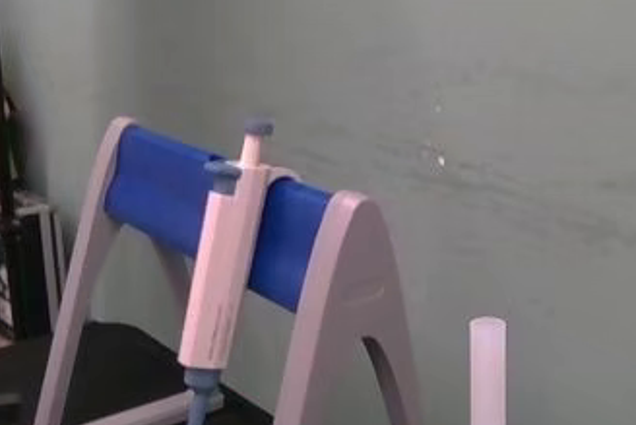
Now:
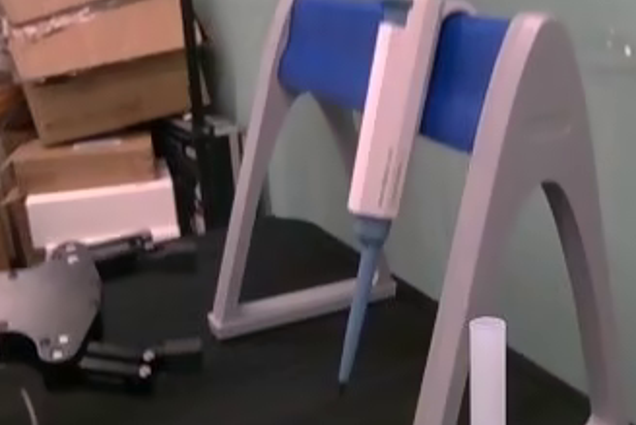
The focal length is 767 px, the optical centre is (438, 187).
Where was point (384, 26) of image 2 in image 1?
[214, 194]
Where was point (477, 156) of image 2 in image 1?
[302, 318]
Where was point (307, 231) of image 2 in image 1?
[130, 338]
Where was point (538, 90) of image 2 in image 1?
[354, 261]
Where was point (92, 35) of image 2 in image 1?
out of view
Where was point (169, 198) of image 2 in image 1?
out of view
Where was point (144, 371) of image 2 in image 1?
out of view
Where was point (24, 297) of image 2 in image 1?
out of view
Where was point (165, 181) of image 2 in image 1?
out of view
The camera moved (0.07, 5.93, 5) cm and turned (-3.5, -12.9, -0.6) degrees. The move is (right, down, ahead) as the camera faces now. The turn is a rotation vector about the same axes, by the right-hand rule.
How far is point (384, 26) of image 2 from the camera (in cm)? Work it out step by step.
In image 1: (214, 194)
Lens distortion: small
Without the rotation = (214, 194) rotated by (3.5, 12.9, 0.6) degrees = (393, 146)
Shift in y = 146 - 26 = 120 px
Pixels from centre = 146 - 187 = -41 px
Depth = (focal length * move down - pixels from centre * move ahead) / shift = (767 * 5.93 - (-41) * 5) / 120 = (4548.31 - (-205)) / 120 = 4753.31 / 120 = 39.6 cm
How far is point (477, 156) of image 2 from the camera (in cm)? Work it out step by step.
In image 1: (302, 318)
Lens distortion: small
Without the rotation = (302, 318) rotated by (3.5, 12.9, 0.6) degrees = (475, 268)
Shift in y = 268 - 156 = 112 px
Pixels from centre = 268 - 187 = 81 px
Depth = (focal length * move down - pixels from centre * move ahead) / shift = (767 * 5.93 - 81 * 5) / 112 = (4548.31 - 405) / 112 = 4143.31 / 112 = 37.0 cm
